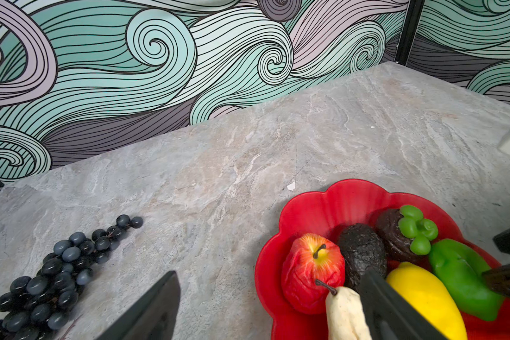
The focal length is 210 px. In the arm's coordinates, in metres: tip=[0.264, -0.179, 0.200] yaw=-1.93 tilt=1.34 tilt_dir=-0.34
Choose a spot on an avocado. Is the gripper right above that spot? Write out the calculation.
Avocado: at (361, 245)
Where the gripper would land: below the image
Offset right in the image: about 0.095 m
Offset up in the image: about 0.084 m
Image right, in the arm's axes = (cos(yaw), sin(yaw)) = (cos(-1.93), sin(-1.93)) = (-0.352, -0.936)
Image up, in the arm's axes = (-sin(yaw), cos(yaw)) = (0.936, -0.352)
Move = offset right * image right + offset up * image up = 0.095 * (-0.352, -0.936) + 0.084 * (0.936, -0.352) = (0.045, -0.118) m
New position = tip + move = (0.264, -0.179) + (0.045, -0.118) = (0.309, -0.297) m
Distance to move = sqrt(0.045^2 + (-0.118)^2) = 0.126 m
Lined up (within 0.02 m)? 0.126 >= 0.02, so no
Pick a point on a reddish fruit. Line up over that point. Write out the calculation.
Reddish fruit: at (315, 261)
Where the gripper would land: below the image
Offset right in the image: about 0.038 m
Offset up in the image: about 0.063 m
Image right, in the arm's axes = (cos(yaw), sin(yaw)) = (cos(-1.93), sin(-1.93)) = (-0.352, -0.936)
Image up, in the arm's axes = (-sin(yaw), cos(yaw)) = (0.936, -0.352)
Move = offset right * image right + offset up * image up = 0.038 * (-0.352, -0.936) + 0.063 * (0.936, -0.352) = (0.046, -0.058) m
New position = tip + move = (0.264, -0.179) + (0.046, -0.058) = (0.310, -0.237) m
Distance to move = sqrt(0.046^2 + (-0.058)^2) = 0.074 m
Already lined up (within 0.02 m)? 0.074 >= 0.02, so no
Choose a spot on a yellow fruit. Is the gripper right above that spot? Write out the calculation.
Yellow fruit: at (416, 284)
Where the gripper would land: below the image
Offset right in the image: about 0.132 m
Offset up in the image: about 0.041 m
Image right, in the arm's axes = (cos(yaw), sin(yaw)) = (cos(-1.93), sin(-1.93)) = (-0.352, -0.936)
Image up, in the arm's axes = (-sin(yaw), cos(yaw)) = (0.936, -0.352)
Move = offset right * image right + offset up * image up = 0.132 * (-0.352, -0.936) + 0.041 * (0.936, -0.352) = (-0.008, -0.138) m
New position = tip + move = (0.264, -0.179) + (-0.008, -0.138) = (0.256, -0.317) m
Distance to move = sqrt((-0.008)^2 + (-0.138)^2) = 0.138 m
Lined up (within 0.02 m)? 0.138 >= 0.02, so no
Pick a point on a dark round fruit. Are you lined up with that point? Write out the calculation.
Dark round fruit: at (137, 220)
Where the gripper would land: below the image
Offset right in the image: about -0.232 m
Offset up in the image: about 0.170 m
Image right, in the arm's axes = (cos(yaw), sin(yaw)) = (cos(-1.93), sin(-1.93)) = (-0.352, -0.936)
Image up, in the arm's axes = (-sin(yaw), cos(yaw)) = (0.936, -0.352)
Move = offset right * image right + offset up * image up = -0.232 * (-0.352, -0.936) + 0.170 * (0.936, -0.352) = (0.241, 0.157) m
New position = tip + move = (0.264, -0.179) + (0.241, 0.157) = (0.505, -0.022) m
Distance to move = sqrt(0.241^2 + 0.157^2) = 0.288 m
Lined up (within 0.02 m)? 0.288 >= 0.02, so no
